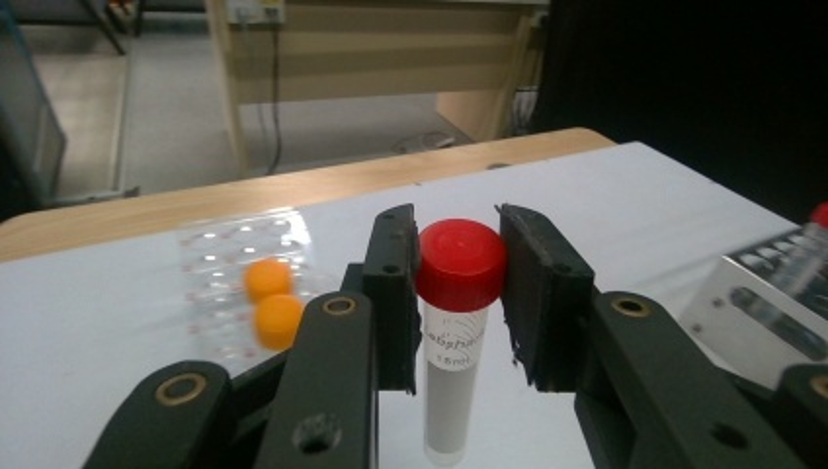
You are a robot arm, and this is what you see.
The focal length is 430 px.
the red cap at (461, 272) width across - 19 millimeters
